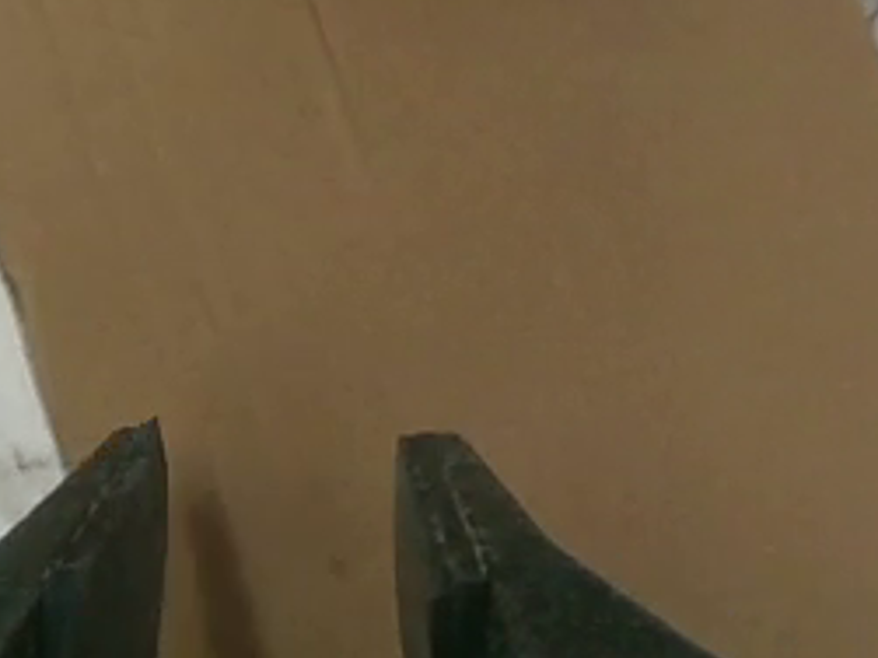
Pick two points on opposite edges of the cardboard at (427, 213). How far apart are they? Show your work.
True size ≈ 12.4 cm
Edges: (32, 351), (875, 58)
Size in pixels = √((875 - 32)² + (351 - 58)²) = 892 px
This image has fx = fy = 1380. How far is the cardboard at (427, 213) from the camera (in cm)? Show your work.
Distance from the camera = focal length · true size / size in pixels = 1380 · 12.4 / 892 = 19.2 cm
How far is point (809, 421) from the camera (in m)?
0.185
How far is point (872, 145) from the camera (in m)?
0.194
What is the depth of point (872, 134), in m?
0.194
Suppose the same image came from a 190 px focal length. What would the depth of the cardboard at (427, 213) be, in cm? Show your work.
Distance from the camera = focal length · true size / size in pixels = 190 · 12.4 / 892 = 2.6 cm
